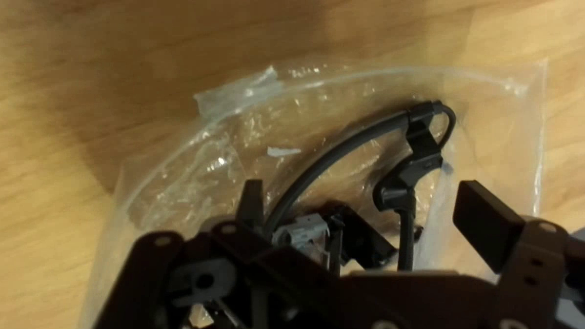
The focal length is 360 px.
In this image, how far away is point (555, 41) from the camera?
0.725 feet

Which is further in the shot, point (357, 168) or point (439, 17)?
point (357, 168)

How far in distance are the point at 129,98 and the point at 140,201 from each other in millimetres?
58

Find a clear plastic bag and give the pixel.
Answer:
(214, 165)

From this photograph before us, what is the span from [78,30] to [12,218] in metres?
0.097

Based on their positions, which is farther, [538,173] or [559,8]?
[538,173]

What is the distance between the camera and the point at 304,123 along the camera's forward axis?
0.637 feet

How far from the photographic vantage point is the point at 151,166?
178 mm

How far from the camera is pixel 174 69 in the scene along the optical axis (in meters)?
0.155

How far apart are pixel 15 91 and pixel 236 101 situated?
8.7cm

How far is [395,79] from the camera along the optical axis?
19.7 cm

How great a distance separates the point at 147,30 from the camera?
14.4 cm

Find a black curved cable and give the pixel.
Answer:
[321, 170]

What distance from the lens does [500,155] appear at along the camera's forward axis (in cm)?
27.1

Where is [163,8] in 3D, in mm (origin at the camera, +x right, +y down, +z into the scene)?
(-51, -62, 141)

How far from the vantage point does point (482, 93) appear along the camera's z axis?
0.226m

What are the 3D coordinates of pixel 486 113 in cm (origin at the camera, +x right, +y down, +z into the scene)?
(13.0, -3.4, 23.8)

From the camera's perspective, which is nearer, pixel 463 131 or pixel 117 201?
pixel 117 201

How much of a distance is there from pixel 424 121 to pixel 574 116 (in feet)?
0.524
